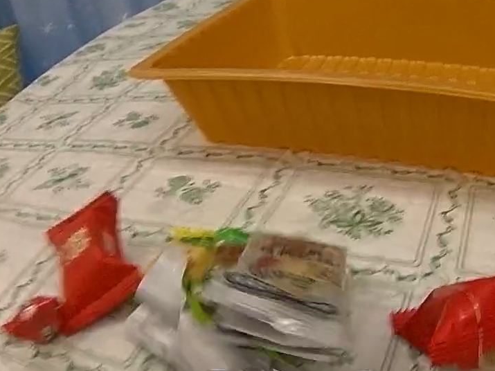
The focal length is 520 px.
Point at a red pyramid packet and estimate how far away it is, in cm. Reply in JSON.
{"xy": [482, 322], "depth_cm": 15.0}
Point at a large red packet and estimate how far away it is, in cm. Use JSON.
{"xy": [91, 259], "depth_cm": 22.6}
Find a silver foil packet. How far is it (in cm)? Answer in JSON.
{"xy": [285, 370], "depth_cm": 15.9}
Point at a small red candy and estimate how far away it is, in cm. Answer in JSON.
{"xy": [36, 322], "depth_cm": 21.5}
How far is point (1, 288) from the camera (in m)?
0.257
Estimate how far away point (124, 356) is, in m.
0.211
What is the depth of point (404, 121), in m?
0.265
